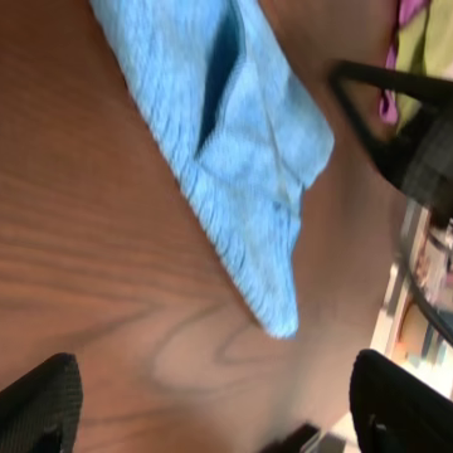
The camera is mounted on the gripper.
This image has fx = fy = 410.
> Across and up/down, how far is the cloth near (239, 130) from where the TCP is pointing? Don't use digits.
two centimetres right, then two centimetres up
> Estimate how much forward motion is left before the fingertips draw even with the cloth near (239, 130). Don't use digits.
seventeen centimetres
